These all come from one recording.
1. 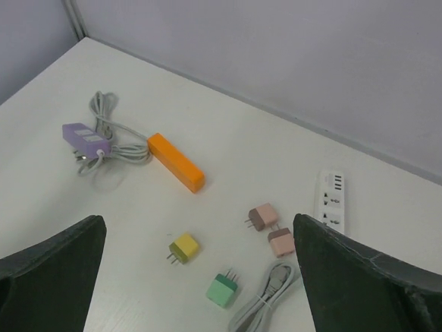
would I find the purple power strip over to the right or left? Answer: left
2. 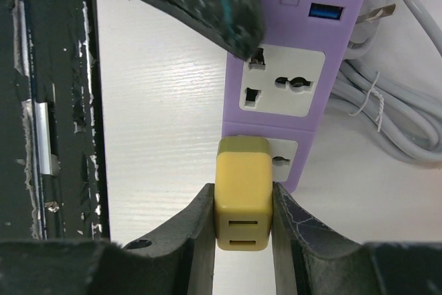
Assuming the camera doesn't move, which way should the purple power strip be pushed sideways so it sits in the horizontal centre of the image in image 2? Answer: left
